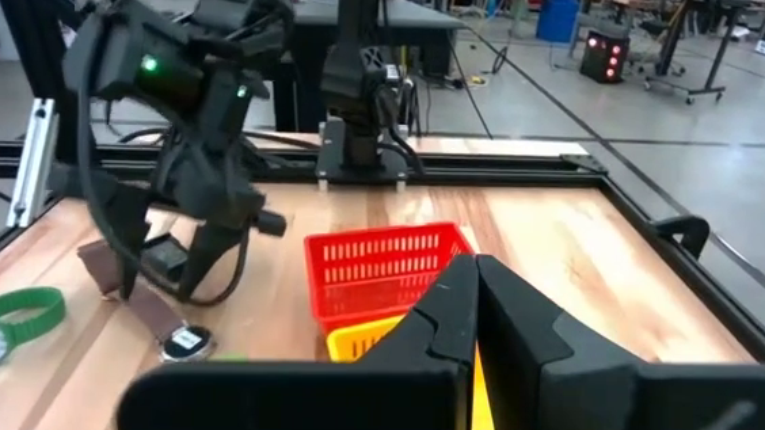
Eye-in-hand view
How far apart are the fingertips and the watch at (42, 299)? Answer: approx 44.5 cm
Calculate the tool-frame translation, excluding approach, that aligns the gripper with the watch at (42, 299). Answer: 34.9 cm to the left; 15.9 cm down
